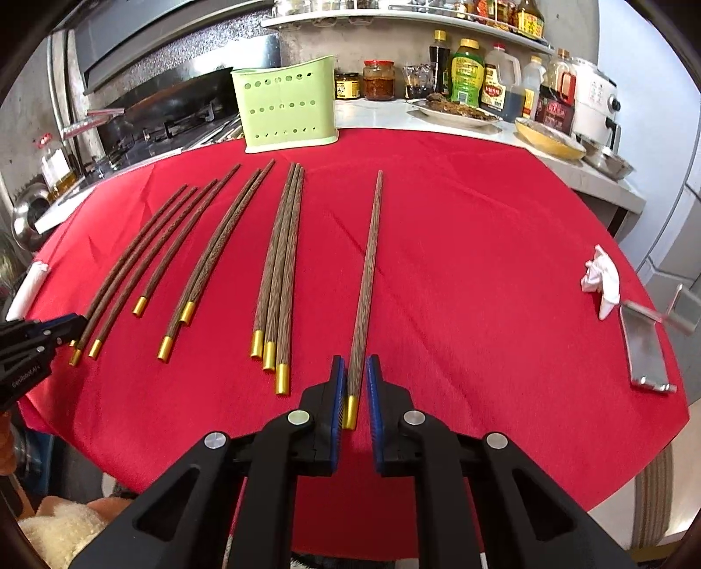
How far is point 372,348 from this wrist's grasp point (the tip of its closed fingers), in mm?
18

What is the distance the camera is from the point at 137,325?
0.151m

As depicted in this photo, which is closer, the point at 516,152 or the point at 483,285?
the point at 483,285

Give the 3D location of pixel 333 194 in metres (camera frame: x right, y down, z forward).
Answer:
(-0.019, -0.099, 0.242)

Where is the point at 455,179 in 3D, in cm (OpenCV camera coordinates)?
(11.3, -13.3, 26.3)

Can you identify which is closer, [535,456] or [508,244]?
[535,456]

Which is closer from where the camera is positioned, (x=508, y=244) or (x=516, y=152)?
(x=508, y=244)

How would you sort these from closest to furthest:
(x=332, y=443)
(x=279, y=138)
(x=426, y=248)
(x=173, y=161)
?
(x=332, y=443), (x=426, y=248), (x=279, y=138), (x=173, y=161)

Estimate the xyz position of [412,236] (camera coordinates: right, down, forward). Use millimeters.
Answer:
(45, -48, 199)

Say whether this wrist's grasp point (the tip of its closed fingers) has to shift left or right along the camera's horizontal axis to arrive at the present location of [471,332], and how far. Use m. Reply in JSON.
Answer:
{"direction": "right", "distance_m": 0.067}

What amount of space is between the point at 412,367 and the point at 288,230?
138 millimetres

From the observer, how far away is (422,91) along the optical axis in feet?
1.905

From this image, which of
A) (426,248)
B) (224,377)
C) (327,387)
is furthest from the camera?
(426,248)

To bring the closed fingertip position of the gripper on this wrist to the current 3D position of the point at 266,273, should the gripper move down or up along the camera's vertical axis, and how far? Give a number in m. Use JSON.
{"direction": "up", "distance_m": 0.053}

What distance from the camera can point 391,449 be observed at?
0.221 feet

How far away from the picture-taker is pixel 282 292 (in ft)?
0.531

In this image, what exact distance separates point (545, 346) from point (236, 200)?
0.290 metres

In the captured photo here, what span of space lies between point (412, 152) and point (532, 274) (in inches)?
9.09

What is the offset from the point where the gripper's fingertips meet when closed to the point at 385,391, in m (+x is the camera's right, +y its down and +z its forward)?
(0.010, -0.003, -0.036)

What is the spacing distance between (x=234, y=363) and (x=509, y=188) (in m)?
0.321

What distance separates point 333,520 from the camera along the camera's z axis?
0.283 feet

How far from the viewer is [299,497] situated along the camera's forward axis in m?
0.093

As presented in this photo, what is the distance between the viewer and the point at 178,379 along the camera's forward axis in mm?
128

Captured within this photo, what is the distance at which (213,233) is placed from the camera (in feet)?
0.700

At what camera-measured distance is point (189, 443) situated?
0.345 feet

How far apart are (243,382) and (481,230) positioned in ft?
0.683

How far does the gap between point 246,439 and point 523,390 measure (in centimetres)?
13.5
